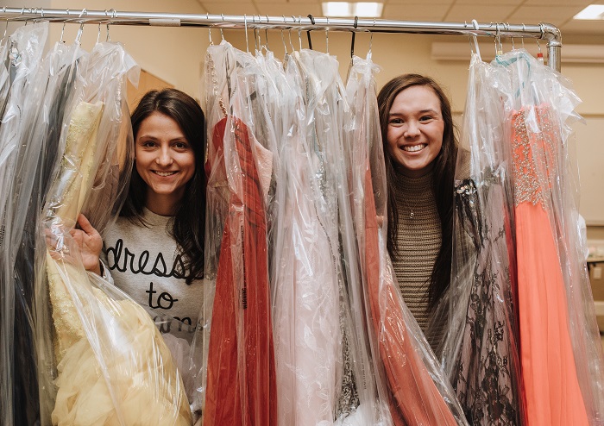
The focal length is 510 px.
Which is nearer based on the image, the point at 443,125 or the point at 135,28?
the point at 443,125

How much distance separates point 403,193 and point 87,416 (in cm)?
84

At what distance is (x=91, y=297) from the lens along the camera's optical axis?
870 mm

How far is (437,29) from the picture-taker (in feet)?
3.50

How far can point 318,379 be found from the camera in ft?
2.72

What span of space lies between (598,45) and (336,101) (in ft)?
14.5

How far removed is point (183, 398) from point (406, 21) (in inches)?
34.5

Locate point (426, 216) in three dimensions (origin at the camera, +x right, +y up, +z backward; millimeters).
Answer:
(312, -10, -1271)

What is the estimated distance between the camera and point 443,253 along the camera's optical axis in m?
1.21

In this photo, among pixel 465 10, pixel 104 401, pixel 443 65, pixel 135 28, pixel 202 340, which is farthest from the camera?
pixel 443 65

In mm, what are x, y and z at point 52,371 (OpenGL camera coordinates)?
(-424, -269, -862)

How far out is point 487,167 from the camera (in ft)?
3.14

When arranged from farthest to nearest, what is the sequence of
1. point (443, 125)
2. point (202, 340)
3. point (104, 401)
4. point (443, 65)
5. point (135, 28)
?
1. point (443, 65)
2. point (135, 28)
3. point (443, 125)
4. point (202, 340)
5. point (104, 401)

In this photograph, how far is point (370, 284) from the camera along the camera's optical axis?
879mm

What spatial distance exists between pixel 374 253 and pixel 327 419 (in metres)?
0.29

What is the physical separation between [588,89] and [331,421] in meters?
4.63

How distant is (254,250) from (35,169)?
0.40 meters

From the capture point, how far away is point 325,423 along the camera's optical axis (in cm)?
83

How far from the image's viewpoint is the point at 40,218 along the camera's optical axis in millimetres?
858

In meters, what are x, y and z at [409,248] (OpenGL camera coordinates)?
(0.26, -0.09, -1.24)

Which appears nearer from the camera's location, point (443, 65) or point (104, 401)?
point (104, 401)

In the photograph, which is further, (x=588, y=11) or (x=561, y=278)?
(x=588, y=11)

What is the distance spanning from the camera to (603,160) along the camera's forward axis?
4512mm
